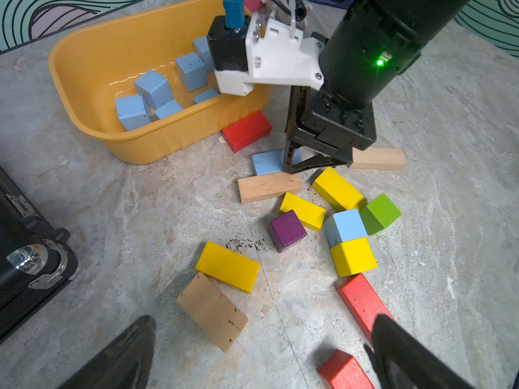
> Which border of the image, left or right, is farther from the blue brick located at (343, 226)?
Left.
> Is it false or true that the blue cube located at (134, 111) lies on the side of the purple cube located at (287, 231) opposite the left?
False.
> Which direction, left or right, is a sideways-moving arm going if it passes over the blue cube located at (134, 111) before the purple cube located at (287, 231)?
Right.
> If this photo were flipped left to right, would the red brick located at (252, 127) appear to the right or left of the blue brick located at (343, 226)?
Right.
